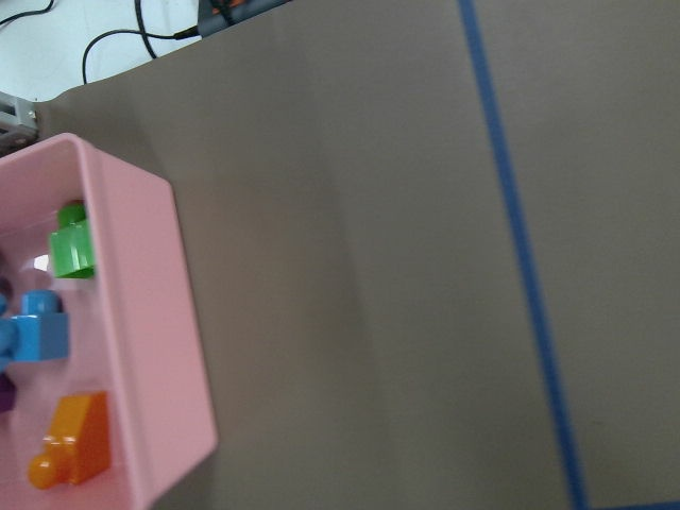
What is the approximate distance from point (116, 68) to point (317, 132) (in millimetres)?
312

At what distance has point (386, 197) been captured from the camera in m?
0.351

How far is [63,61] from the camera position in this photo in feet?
1.891

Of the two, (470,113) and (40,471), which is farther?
(40,471)

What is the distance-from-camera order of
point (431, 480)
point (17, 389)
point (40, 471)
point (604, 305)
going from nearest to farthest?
point (604, 305), point (431, 480), point (40, 471), point (17, 389)

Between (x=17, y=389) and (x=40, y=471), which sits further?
(x=17, y=389)

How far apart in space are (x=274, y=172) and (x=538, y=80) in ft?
0.642

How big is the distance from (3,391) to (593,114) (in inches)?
20.11

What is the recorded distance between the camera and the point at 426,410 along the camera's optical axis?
0.336 metres

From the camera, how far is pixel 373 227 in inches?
13.87

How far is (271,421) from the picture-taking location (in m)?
0.367

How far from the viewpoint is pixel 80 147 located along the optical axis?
0.991 feet

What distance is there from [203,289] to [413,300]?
0.166 m

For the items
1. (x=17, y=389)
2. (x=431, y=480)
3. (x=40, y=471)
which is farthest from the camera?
(x=17, y=389)

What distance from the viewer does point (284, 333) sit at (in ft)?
1.204

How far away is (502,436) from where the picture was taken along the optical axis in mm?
322

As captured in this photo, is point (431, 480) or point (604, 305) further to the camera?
point (431, 480)

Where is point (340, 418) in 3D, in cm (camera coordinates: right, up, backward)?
(-0.1, -11.8, -35.2)

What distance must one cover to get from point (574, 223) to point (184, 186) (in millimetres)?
290

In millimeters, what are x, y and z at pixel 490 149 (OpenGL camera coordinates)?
(101, 70, -332)

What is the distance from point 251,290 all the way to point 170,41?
311 mm

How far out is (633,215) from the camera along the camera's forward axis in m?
0.306

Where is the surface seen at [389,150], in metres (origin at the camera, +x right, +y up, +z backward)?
(0.034, 0.074, -0.352)
